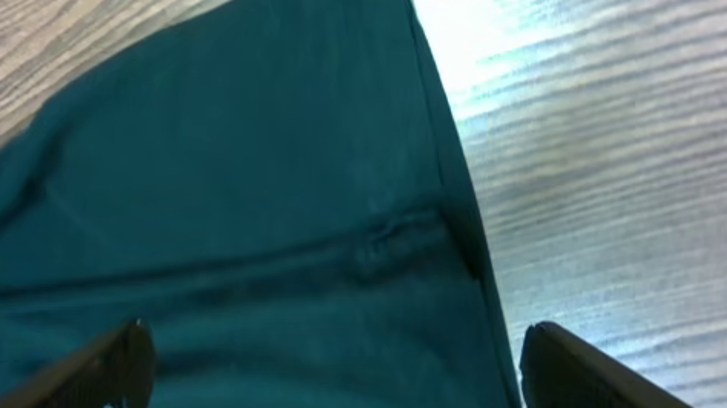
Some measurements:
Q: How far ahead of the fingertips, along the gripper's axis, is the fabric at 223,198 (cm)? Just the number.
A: 19.7
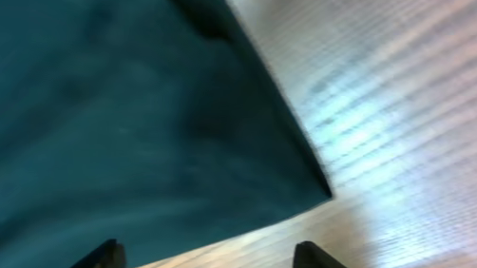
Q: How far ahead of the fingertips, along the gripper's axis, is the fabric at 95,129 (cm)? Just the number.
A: 9.7
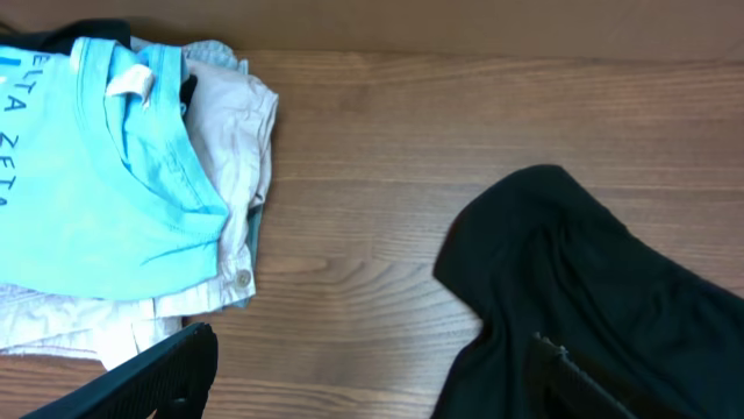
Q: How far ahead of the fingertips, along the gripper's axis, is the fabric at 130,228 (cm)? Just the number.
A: 17.5
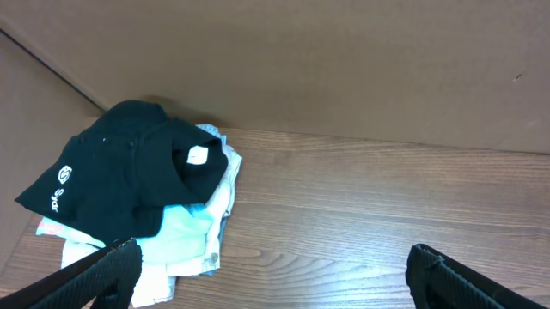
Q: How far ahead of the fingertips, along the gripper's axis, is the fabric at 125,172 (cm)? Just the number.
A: 25.4
